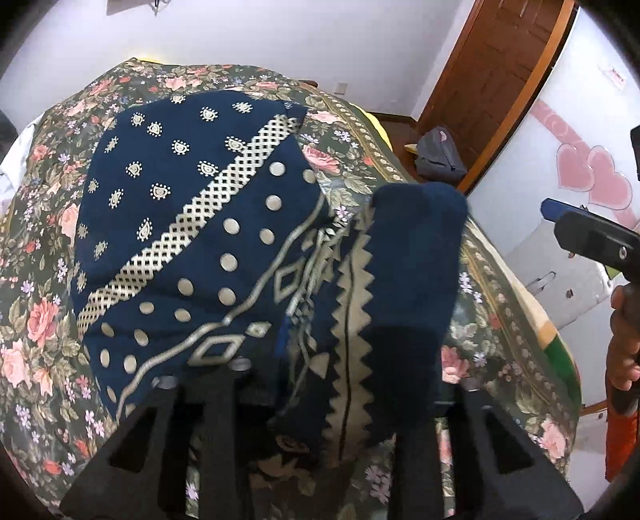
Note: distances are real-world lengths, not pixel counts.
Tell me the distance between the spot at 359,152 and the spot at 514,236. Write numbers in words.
one hundred eleven centimetres

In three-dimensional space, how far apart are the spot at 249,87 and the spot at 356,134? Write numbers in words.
twenty-five centimetres

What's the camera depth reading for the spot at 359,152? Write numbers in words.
thirty-five centimetres

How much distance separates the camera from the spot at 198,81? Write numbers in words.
forty centimetres

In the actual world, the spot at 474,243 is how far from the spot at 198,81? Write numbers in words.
sixty-two centimetres

